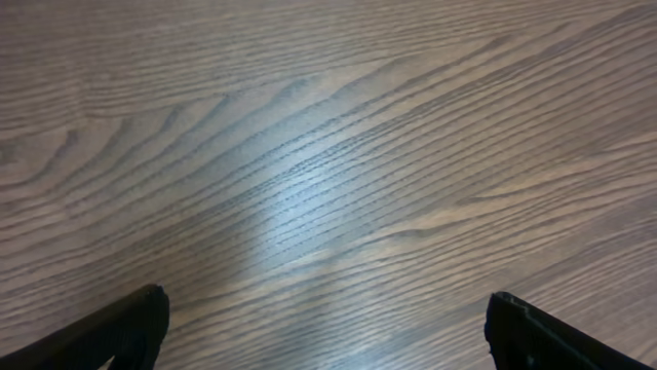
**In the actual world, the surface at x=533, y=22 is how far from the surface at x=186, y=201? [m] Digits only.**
0.32

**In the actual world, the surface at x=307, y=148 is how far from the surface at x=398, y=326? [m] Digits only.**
0.14

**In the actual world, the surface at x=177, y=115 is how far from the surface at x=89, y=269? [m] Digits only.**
0.11

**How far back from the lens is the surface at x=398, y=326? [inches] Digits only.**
9

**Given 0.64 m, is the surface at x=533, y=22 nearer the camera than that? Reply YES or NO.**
YES

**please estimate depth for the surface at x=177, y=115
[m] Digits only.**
0.21

